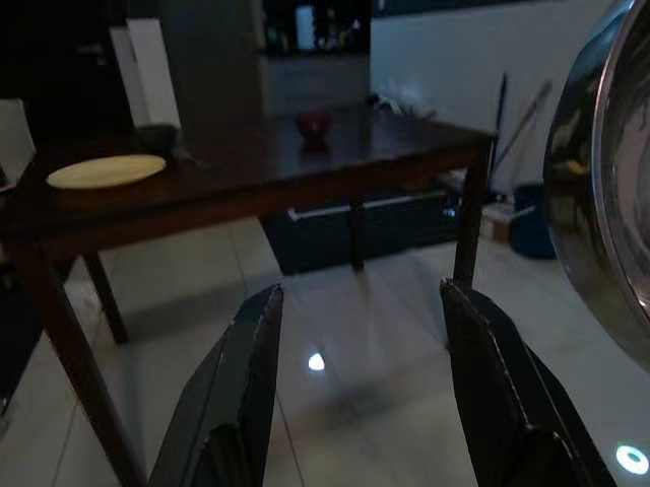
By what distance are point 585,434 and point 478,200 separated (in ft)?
3.267

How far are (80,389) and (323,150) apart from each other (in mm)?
646

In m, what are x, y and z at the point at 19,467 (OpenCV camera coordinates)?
(-0.673, 0.497, 0.892)

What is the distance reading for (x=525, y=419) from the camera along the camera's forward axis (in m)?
0.068

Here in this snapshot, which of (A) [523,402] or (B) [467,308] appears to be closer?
(A) [523,402]

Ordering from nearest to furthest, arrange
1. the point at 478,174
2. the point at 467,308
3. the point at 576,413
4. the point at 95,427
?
1. the point at 576,413
2. the point at 467,308
3. the point at 95,427
4. the point at 478,174

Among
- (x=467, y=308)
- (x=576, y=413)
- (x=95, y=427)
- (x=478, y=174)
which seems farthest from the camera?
(x=478, y=174)

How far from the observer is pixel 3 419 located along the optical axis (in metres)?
1.006

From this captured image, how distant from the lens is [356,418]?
979 mm

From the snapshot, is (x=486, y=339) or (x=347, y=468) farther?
(x=347, y=468)

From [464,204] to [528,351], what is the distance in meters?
0.995

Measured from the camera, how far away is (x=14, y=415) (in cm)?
101.3

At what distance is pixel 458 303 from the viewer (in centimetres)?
10.4

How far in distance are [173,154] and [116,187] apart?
0.169 meters

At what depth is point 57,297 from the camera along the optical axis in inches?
25.87

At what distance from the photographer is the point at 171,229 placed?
0.719 m

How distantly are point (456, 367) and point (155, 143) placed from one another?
96.4 cm

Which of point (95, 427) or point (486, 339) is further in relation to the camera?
point (95, 427)

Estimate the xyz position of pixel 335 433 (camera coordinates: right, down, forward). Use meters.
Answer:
(0.017, 0.447, 0.943)

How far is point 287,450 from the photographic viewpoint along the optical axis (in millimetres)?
909

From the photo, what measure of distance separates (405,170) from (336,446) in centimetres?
62.5

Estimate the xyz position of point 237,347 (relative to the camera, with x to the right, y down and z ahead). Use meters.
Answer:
(-0.018, 0.021, 0.080)

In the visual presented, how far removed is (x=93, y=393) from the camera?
28.77 inches
